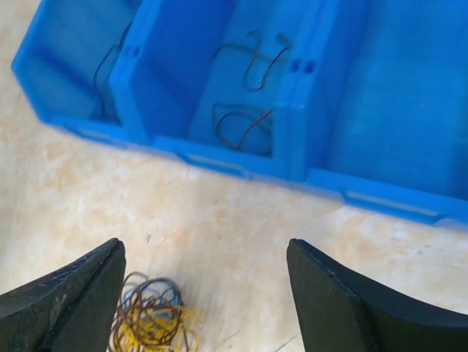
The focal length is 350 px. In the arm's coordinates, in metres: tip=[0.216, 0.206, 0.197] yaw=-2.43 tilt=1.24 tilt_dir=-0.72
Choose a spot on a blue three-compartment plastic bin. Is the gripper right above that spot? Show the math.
Blue three-compartment plastic bin: pixel (371, 102)
Spot straight below the gripper: (287, 284)
Offset right in the image ≈ 0.091 m
Offset up in the image ≈ 0.161 m
Image right, in the arm's axes = (cos(yaw), sin(yaw)) = (cos(-2.43), sin(-2.43)) = (-0.757, -0.653)
Image up, in the arm's axes = (-sin(yaw), cos(yaw)) = (0.653, -0.757)
Move = offset right · image right + offset up · image up = 0.091 · (-0.757, -0.653) + 0.161 · (0.653, -0.757) = (0.036, -0.181) m
New position = tip + move = (0.216, 0.206) + (0.036, -0.181) = (0.252, 0.025) m
Distance to move = √(0.036² + (-0.181)²) = 0.185 m
Lined up (within 0.02 m)? 0.185 ≥ 0.02, so no
